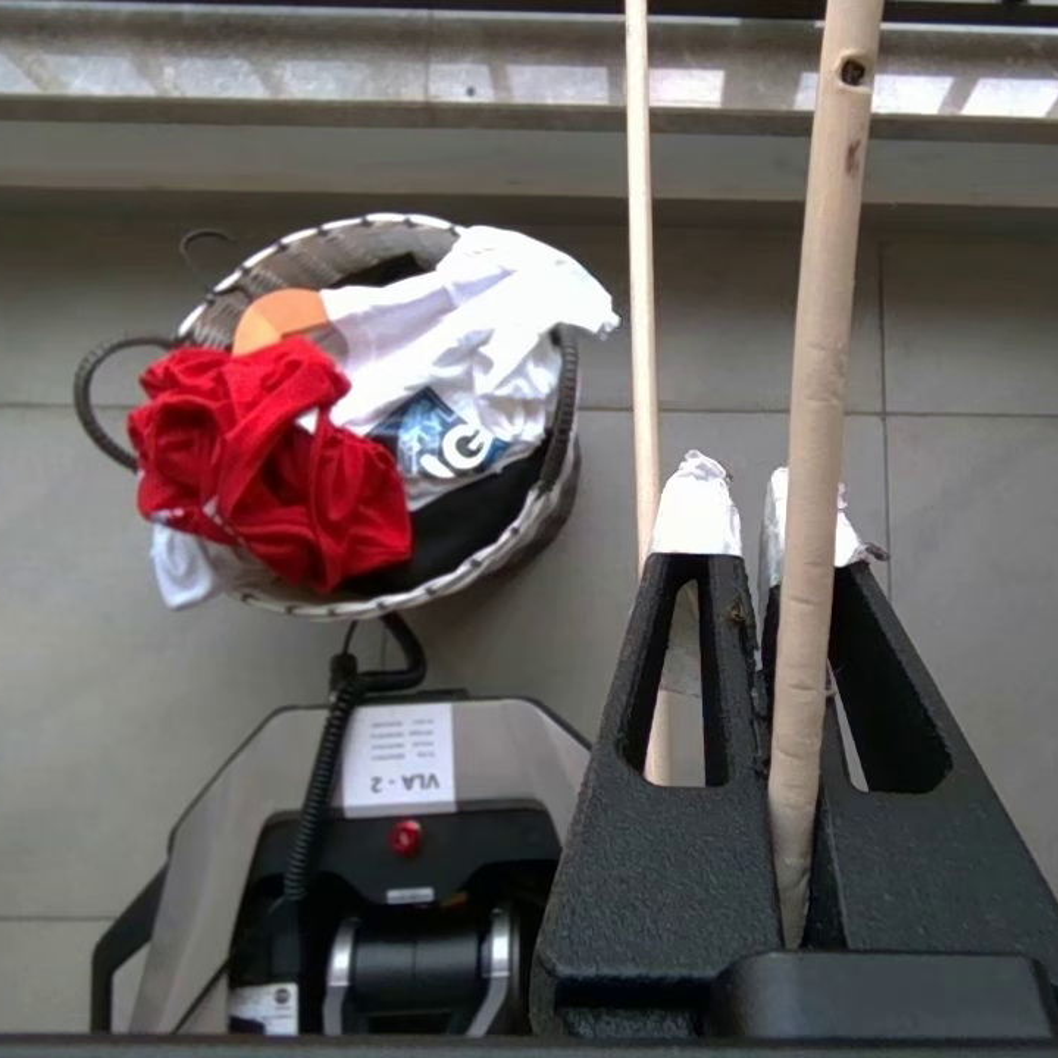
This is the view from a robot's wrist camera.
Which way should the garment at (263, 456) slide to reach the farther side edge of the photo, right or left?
right
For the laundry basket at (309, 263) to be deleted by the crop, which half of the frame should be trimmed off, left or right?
left
